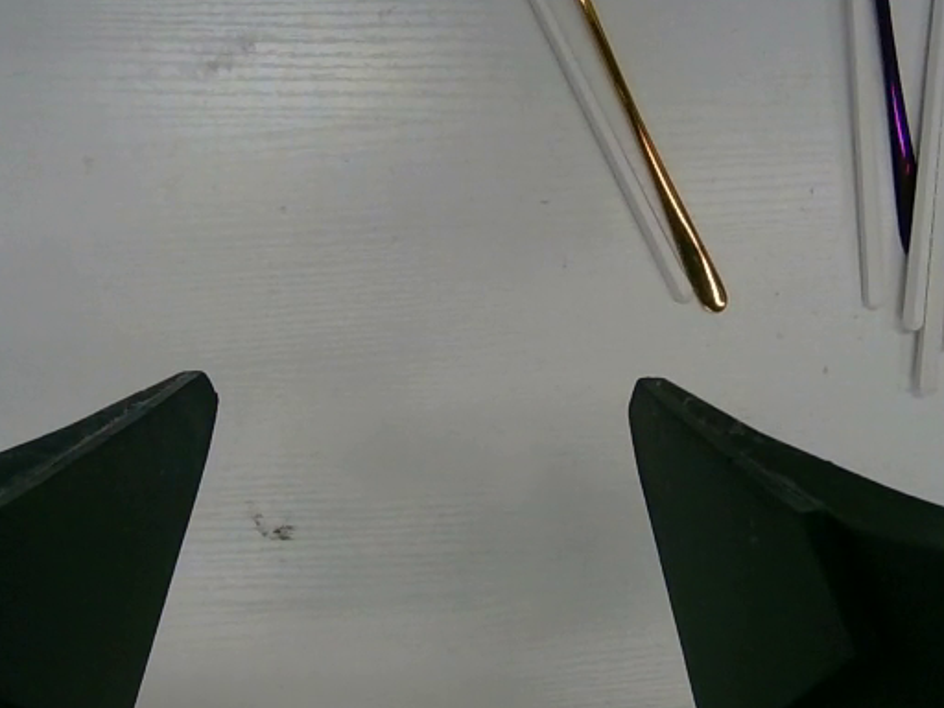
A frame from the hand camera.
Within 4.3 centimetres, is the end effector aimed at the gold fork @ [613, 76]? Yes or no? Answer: no
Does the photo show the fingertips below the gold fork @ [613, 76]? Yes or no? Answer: yes
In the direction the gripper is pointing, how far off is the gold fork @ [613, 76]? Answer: 0.167 metres
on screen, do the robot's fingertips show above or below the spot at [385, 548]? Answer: above
